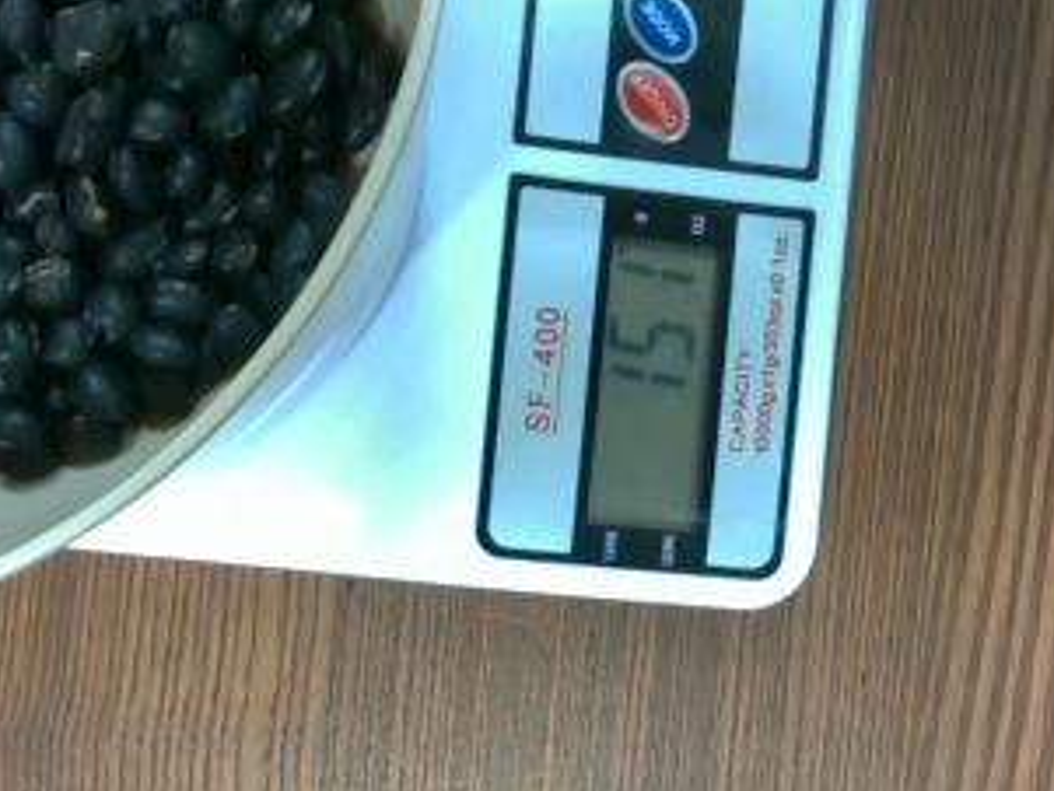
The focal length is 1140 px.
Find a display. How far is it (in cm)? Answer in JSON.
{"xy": [649, 428], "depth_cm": 20.4}
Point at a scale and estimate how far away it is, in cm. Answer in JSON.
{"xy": [555, 442], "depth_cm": 20.3}
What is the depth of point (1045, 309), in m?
0.219
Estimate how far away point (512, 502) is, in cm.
20.2
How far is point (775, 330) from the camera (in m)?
0.205
